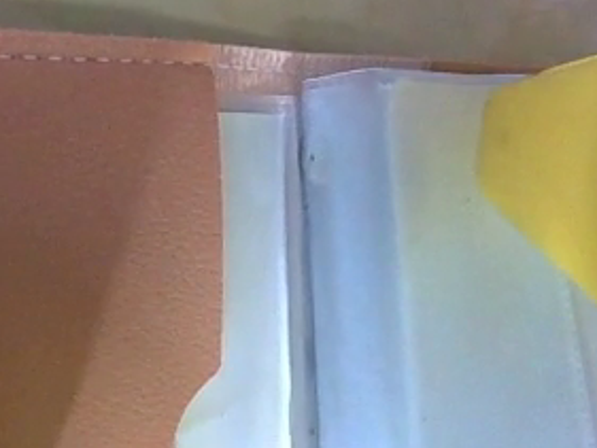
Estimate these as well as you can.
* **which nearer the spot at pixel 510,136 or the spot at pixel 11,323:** The spot at pixel 11,323
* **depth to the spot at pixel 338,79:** 11.5 cm
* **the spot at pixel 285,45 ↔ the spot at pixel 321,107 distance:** 1.4 cm
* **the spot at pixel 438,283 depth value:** 11.6 cm
